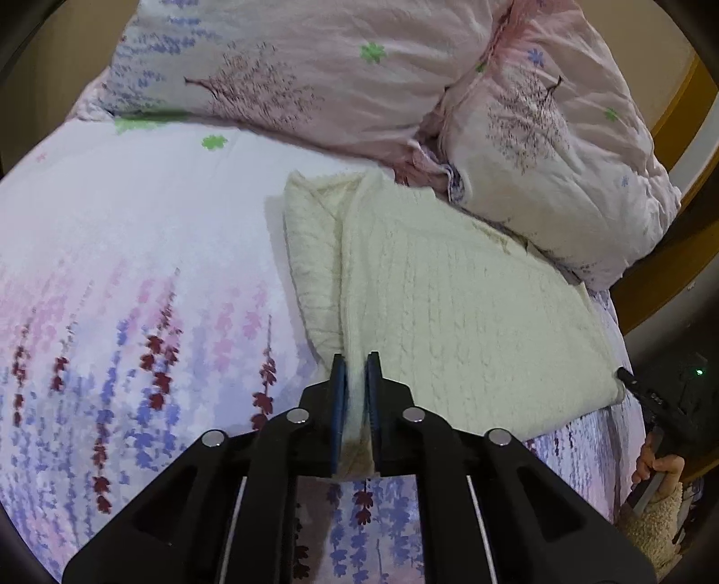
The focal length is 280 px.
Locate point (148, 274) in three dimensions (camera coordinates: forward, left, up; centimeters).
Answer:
(12.4, 11.9, 1.0)

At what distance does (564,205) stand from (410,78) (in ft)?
0.83

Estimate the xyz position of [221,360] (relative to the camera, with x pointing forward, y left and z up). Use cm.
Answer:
(12.1, 6.7, -3.4)

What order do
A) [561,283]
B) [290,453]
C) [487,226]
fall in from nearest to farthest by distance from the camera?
[290,453] → [487,226] → [561,283]

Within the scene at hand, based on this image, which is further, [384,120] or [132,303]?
[384,120]

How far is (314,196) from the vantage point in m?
0.19

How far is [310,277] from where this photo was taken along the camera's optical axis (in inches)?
6.15

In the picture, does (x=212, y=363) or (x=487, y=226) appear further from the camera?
(x=487, y=226)

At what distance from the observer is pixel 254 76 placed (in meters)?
0.18

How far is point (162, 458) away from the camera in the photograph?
3.20 inches

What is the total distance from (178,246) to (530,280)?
12.88 inches

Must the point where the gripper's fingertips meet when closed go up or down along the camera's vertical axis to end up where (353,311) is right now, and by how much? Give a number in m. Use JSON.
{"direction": "up", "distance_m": 0.025}

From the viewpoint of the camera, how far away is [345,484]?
11.2cm

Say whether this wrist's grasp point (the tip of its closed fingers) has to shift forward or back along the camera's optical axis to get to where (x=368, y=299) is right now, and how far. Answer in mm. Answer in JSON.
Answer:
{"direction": "forward", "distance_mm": 28}

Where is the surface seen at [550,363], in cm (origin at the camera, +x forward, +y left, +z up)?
(19.9, -17.3, -6.5)

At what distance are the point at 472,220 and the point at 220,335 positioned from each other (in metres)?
0.30

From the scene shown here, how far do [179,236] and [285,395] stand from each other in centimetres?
11.7

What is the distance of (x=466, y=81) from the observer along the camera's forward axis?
0.24m

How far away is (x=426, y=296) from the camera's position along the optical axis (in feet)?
0.58

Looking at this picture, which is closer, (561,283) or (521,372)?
(521,372)

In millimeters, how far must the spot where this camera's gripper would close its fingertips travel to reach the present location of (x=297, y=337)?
38

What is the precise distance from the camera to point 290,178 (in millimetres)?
189

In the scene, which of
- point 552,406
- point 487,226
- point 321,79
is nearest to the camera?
point 552,406

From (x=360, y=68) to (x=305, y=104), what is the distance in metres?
0.06

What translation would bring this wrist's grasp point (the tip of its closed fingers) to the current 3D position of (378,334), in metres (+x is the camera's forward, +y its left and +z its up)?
(0.018, -0.011, 0.012)

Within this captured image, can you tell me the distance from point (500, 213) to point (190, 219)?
34.5 centimetres

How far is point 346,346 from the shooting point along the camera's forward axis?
0.436 feet
